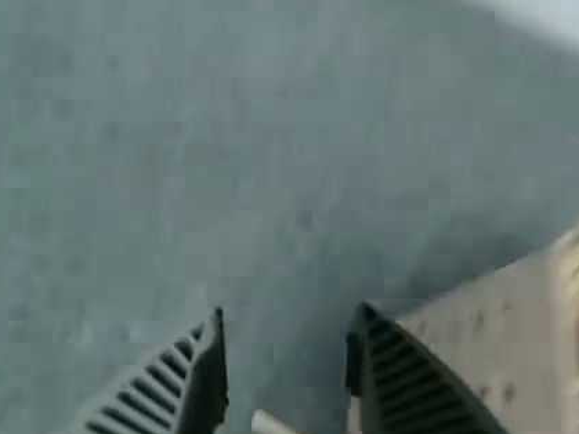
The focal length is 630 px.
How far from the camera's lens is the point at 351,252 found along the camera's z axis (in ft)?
0.944

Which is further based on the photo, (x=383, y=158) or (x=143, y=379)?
(x=383, y=158)

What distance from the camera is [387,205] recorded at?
29.8cm

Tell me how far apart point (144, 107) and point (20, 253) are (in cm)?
8.0

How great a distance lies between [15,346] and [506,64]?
270 mm

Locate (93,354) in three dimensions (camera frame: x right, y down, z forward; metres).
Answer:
(-0.078, 0.054, 0.247)

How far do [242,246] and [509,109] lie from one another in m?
0.159

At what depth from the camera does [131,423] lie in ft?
0.312

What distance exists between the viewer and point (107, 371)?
0.247 m

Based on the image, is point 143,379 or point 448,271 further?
point 448,271

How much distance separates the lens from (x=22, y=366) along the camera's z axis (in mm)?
239

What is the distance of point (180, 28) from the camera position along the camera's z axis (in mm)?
284

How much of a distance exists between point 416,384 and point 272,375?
0.553ft

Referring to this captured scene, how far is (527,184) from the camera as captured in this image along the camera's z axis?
321 millimetres

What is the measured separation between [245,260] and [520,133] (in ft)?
0.525

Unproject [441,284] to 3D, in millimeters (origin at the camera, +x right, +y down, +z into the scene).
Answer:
(72, 32, 298)

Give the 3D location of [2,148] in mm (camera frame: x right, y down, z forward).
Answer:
(-114, -27, 252)

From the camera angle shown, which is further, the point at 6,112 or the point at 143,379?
the point at 6,112

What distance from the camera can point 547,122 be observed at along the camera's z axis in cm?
33.2

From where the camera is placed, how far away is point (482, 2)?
0.336 metres

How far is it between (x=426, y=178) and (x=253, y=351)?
119 mm
